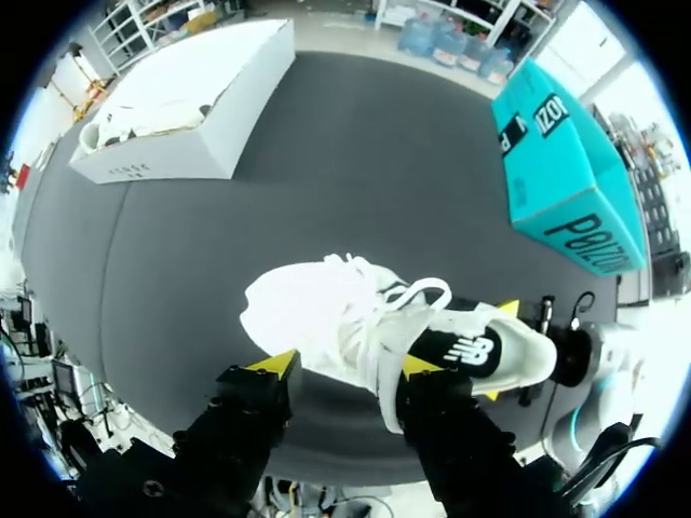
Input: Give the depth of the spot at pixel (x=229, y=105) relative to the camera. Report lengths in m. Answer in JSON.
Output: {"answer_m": 0.178}
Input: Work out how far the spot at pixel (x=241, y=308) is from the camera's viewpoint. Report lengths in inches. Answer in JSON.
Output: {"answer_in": 8.8}
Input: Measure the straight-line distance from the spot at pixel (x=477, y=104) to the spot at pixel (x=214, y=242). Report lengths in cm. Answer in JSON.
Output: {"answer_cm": 50.2}
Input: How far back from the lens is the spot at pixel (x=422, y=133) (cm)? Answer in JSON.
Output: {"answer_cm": 27.6}
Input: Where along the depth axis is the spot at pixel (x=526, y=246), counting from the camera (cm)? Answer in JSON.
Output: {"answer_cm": 26.7}
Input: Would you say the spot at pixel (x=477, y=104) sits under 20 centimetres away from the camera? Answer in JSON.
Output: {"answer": false}
